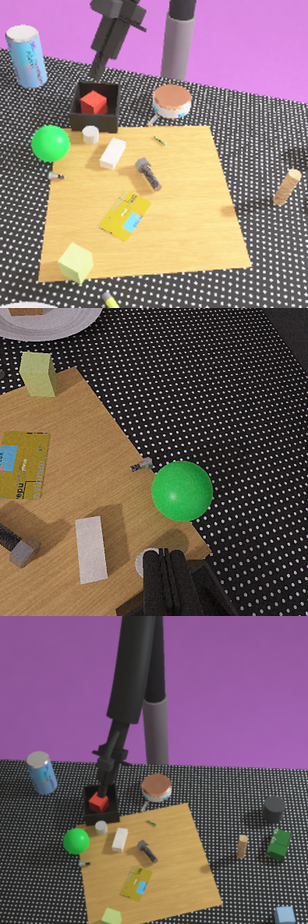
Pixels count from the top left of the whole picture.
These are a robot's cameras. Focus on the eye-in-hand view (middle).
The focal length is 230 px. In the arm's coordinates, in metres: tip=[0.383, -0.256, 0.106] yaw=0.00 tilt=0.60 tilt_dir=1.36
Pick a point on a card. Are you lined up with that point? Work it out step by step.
Card: pixel (20, 465)
Going straight down, the gripper lands at: (130, 560)
Offset right in the picture ≈ -0.132 m
Offset up in the picture ≈ 0.106 m
Picture right, in the arm's axes = (cos(yaw), sin(yaw)) = (cos(0.00), sin(0.00)) = (1.000, 0.000)
Picture up, in the arm's axes = (-sin(yaw), cos(yaw)) = (0.000, 1.000)
Move = offset right × picture right + offset up × picture up = -0.132 × (1.000, 0.000) + 0.106 × (0.000, 1.000) = (-0.132, 0.106) m
New position = tip + move = (0.383, -0.256) + (-0.132, 0.106) = (0.251, -0.150) m
Distance to move = √((-0.132)² + 0.106²) = 0.169 m
Lined up (within 0.02 m)? 0.169 ≥ 0.02, so no
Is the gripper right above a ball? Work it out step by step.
Ball: pixel (182, 490)
Going straight down, the gripper lands at: (130, 560)
Offset right in the picture ≈ 0.043 m
Offset up in the picture ≈ 0.063 m
Picture right, in the arm's axes = (cos(yaw), sin(yaw)) = (cos(0.00), sin(0.00)) = (1.000, 0.000)
Picture up, in the arm's axes = (-sin(yaw), cos(yaw)) = (0.000, 1.000)
Move = offset right × picture right + offset up × picture up = 0.043 × (1.000, 0.000) + 0.063 × (0.000, 1.000) = (0.043, 0.063) m
New position = tip + move = (0.383, -0.256) + (0.043, 0.063) = (0.426, -0.193) m
Distance to move = √(0.043² + 0.063²) = 0.076 m
Lined up (within 0.02 m)? 0.076 ≥ 0.02, so no
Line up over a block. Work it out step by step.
Block: pixel (90, 550)
Going straight down, the gripper lands at: (130, 560)
Offset right in the picture ≈ -0.042 m
Offset up in the picture ≈ 0.011 m
Picture right, in the arm's axes = (cos(yaw), sin(yaw)) = (cos(0.00), sin(0.00)) = (1.000, 0.000)
Picture up, in the arm's axes = (-sin(yaw), cos(yaw)) = (0.000, 1.000)
Move = offset right × picture right + offset up × picture up = -0.042 × (1.000, 0.000) + 0.011 × (0.000, 1.000) = (-0.042, 0.011) m
New position = tip + move = (0.383, -0.256) + (-0.042, 0.011) = (0.341, -0.245) m
Distance to move = √((-0.042)² + 0.011²) = 0.043 m
Lined up before the move (within 0.02 m)? 0.043 ≥ 0.02, so no
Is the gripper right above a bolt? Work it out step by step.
Bolt: pixel (142, 465)
Going straight down, the gripper lands at: (130, 560)
Offset right in the picture ≈ 0.013 m
Offset up in the picture ≈ 0.110 m
Picture right, in the arm's axes = (cos(yaw), sin(yaw)) = (cos(0.00), sin(0.00)) = (1.000, 0.000)
Picture up, in the arm's axes = (-sin(yaw), cos(yaw)) = (0.000, 1.000)
Move = offset right × picture right + offset up × picture up = 0.013 × (1.000, 0.000) + 0.110 × (0.000, 1.000) = (0.013, 0.110) m
New position = tip + move = (0.383, -0.256) + (0.013, 0.110) = (0.396, -0.146) m
Distance to move = √(0.013² + 0.110²) = 0.111 m
Lined up (within 0.02 m)? 0.111 ≥ 0.02, so no
